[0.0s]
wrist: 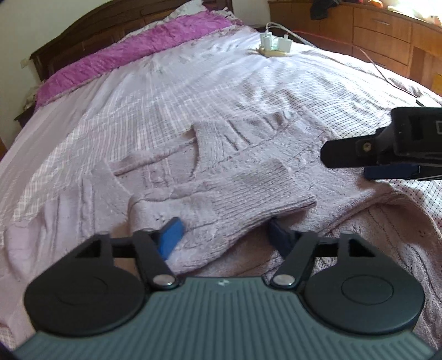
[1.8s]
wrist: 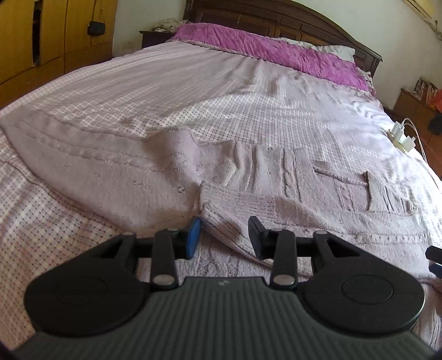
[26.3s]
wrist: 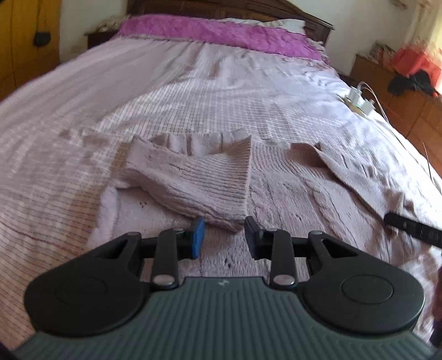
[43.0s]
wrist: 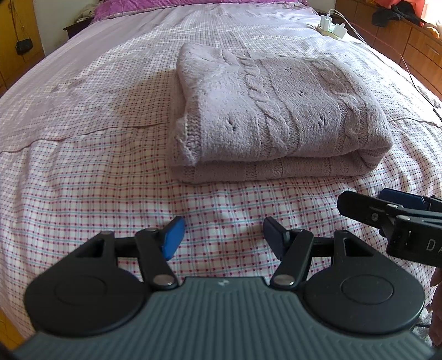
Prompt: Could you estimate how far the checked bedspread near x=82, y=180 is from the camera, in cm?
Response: Approx. 16.1 cm

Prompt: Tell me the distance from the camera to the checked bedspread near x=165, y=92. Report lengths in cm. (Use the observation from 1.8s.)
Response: Approx. 44.6 cm

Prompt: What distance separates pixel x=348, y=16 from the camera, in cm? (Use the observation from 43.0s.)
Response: Approx. 145.9 cm

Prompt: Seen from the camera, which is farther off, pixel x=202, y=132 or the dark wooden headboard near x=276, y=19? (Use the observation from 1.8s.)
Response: The dark wooden headboard near x=276, y=19

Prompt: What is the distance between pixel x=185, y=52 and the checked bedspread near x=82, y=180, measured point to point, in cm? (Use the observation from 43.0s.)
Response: Approx. 18.2 cm

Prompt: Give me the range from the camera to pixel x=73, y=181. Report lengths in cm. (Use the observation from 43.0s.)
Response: Approx. 15.8 cm

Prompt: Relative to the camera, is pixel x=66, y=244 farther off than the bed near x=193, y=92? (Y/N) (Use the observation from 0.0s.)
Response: N

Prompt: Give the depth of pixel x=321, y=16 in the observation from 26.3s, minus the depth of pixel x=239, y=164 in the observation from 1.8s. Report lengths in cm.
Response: 131.3 cm

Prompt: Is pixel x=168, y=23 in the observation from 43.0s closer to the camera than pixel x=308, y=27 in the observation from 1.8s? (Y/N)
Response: Y

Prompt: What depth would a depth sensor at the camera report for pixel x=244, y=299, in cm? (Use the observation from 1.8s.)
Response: Approx. 5.2 cm

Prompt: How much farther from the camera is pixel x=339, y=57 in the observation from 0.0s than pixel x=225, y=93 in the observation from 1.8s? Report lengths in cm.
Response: 10.0 cm

